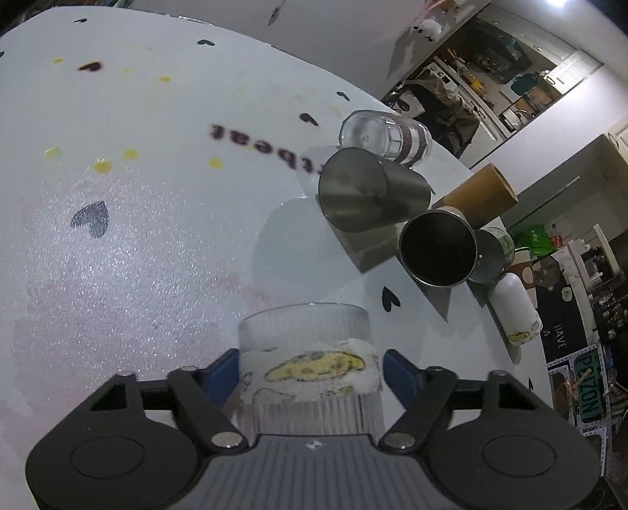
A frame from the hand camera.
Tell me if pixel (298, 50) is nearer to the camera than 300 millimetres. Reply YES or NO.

NO.

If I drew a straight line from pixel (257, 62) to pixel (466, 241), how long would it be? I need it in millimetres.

386

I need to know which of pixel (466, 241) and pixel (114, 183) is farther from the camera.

pixel (466, 241)

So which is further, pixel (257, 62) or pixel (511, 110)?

pixel (511, 110)

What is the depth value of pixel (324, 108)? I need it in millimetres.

369

